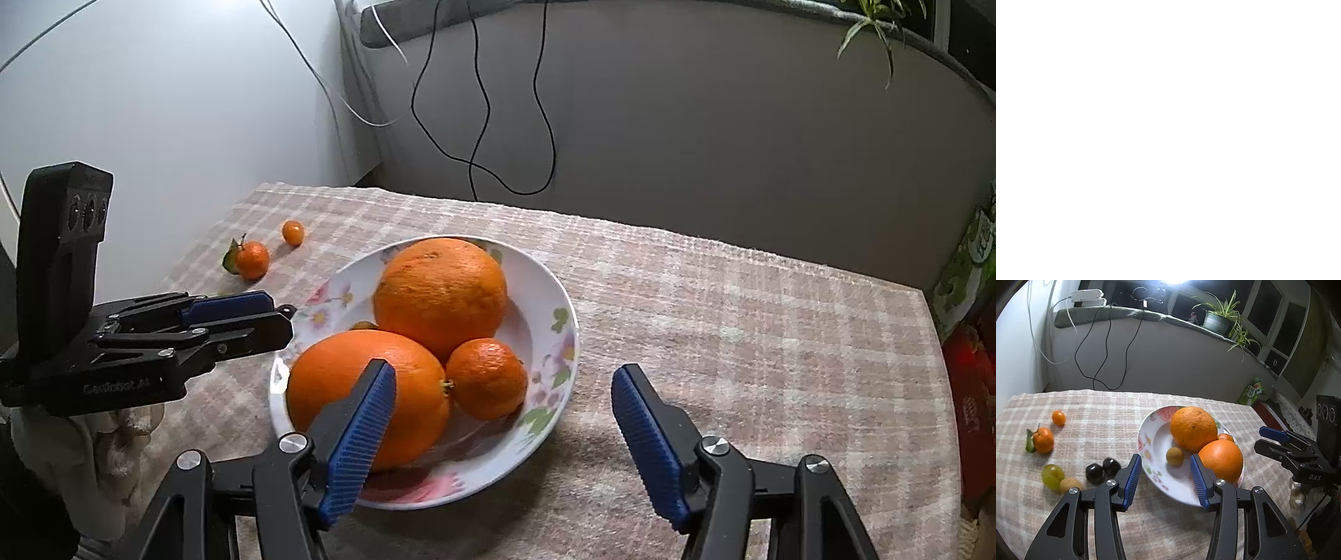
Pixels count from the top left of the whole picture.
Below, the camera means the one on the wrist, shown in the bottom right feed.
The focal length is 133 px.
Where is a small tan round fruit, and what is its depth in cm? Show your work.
Pixel: (1174, 456)
Edges: (1174, 466), (1175, 446)
Apparent span = sqrt((1175 - 1174)**2 + (466 - 446)**2) = 20 px
Real span ~ 2.7 cm
Distance = focal length * real span / apparent span = 133 * 2.7 / 20 = 18.0 cm
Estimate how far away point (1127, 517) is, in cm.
12.1
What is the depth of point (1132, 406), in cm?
25.9
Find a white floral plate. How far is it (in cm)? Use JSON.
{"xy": [1146, 435], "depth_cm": 18.3}
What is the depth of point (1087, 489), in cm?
12.9
